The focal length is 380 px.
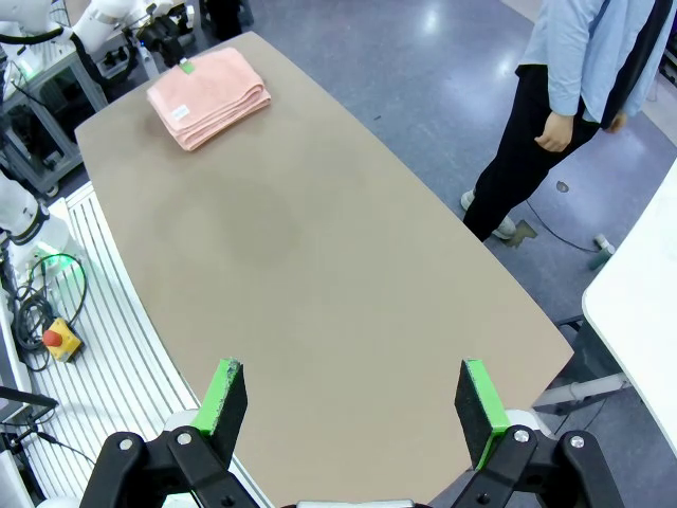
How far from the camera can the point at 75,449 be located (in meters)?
0.658

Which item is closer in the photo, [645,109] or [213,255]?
[213,255]

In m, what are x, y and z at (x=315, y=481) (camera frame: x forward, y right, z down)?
(0.548, -0.041, 0.354)

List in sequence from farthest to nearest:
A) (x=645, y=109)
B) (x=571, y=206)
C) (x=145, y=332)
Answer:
(x=645, y=109) → (x=571, y=206) → (x=145, y=332)

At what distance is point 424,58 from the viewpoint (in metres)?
2.212

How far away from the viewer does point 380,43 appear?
226.4 cm

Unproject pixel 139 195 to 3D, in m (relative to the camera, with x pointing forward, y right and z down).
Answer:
(0.753, -0.444, -0.146)

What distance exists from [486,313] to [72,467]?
3.189ft

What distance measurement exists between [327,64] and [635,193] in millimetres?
2076

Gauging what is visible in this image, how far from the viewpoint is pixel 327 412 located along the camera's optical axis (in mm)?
594

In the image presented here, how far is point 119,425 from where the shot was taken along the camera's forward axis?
0.691 metres

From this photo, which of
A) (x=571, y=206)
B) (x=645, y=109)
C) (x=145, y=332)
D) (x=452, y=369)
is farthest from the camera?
(x=645, y=109)

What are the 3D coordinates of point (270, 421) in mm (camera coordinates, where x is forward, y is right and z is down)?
(585, -116, 263)

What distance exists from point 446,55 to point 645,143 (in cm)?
156.5

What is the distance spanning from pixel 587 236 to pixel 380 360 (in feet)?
5.366

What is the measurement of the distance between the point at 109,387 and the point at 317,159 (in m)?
0.696

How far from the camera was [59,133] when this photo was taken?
157.4 cm

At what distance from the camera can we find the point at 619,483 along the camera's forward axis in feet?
3.929

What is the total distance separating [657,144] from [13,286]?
3.578m

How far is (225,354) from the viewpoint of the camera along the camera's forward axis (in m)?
0.628

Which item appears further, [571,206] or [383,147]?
[571,206]

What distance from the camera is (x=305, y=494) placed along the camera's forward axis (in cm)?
53.8

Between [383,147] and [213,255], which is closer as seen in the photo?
[213,255]
